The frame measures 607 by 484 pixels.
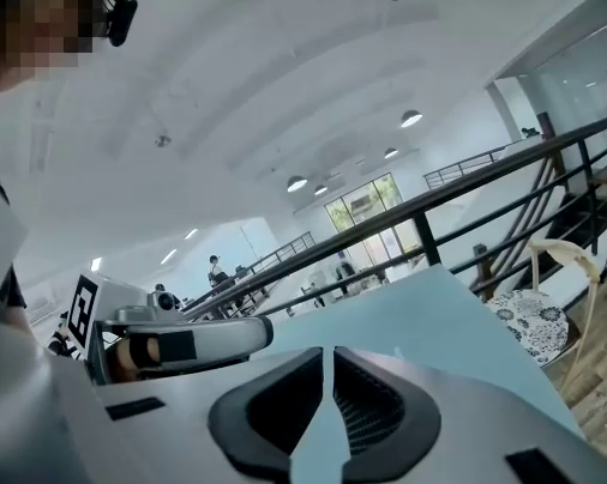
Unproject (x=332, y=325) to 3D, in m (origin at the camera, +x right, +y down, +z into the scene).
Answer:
(0.114, 0.334, 0.670)

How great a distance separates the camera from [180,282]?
6085mm

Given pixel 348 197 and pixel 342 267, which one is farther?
pixel 342 267

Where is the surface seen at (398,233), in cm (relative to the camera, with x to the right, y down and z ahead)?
(362.2, -39.3, 634.7)

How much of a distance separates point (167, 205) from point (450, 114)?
21.965 feet

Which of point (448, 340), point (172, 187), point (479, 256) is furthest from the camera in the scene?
point (172, 187)

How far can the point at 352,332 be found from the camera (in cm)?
55.6

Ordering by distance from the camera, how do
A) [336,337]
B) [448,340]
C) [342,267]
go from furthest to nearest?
[342,267]
[336,337]
[448,340]

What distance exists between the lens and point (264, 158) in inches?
182.63

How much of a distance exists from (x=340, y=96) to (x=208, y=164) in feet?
10.86

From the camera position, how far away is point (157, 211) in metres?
2.99

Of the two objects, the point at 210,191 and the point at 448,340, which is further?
the point at 210,191

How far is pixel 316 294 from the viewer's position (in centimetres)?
101.0

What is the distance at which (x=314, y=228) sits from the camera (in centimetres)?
654.6

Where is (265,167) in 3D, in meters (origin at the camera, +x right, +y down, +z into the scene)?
(-1.086, -2.124, 4.993)

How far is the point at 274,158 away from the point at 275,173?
571 millimetres

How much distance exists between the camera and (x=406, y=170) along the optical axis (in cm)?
571.9

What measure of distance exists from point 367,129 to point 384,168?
1492 millimetres

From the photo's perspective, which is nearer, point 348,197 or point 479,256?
point 479,256

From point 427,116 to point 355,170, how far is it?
9.502ft

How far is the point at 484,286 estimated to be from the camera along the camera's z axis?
2.233 ft

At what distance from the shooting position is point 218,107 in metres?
2.59

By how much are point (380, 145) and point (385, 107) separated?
4.333ft
